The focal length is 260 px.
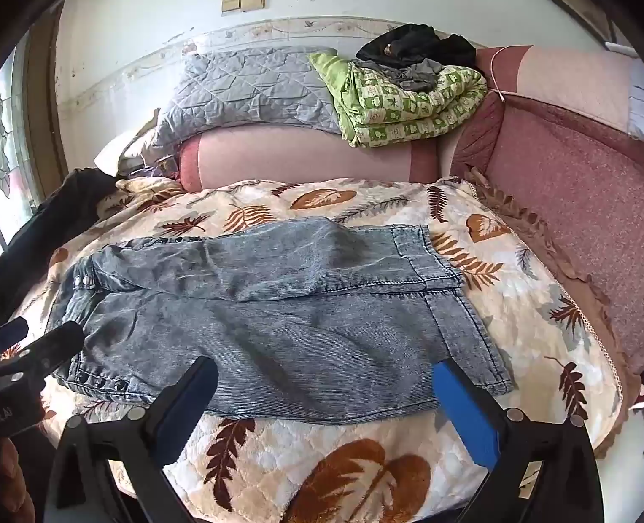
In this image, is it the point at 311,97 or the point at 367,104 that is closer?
the point at 367,104

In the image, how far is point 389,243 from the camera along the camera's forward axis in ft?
1.345

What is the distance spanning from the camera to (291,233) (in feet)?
1.275

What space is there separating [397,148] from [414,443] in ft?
2.274

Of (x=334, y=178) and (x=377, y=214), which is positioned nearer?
(x=377, y=214)

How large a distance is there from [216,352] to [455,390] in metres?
0.230

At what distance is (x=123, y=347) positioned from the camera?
0.754ft

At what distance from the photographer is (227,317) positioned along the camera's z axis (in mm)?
282

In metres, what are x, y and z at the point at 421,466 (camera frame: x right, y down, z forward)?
(0.083, 0.167, 0.152)

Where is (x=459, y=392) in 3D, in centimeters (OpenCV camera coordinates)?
(5.2, 4.8, 7.9)

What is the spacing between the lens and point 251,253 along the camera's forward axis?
1.231 feet

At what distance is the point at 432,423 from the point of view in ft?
0.592

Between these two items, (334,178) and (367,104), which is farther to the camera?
(334,178)

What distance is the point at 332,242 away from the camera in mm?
345

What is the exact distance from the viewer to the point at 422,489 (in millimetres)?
136

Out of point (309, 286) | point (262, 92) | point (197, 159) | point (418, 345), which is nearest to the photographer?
point (418, 345)

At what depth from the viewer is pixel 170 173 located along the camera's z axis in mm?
705

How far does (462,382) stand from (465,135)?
30.62 inches

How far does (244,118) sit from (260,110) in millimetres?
55

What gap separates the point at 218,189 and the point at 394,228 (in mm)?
516

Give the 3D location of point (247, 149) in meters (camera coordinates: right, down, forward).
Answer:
(-0.209, -0.321, 0.670)

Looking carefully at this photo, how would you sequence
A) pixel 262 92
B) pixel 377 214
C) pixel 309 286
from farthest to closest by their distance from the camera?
pixel 262 92 → pixel 377 214 → pixel 309 286

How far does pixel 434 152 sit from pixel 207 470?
0.866 meters
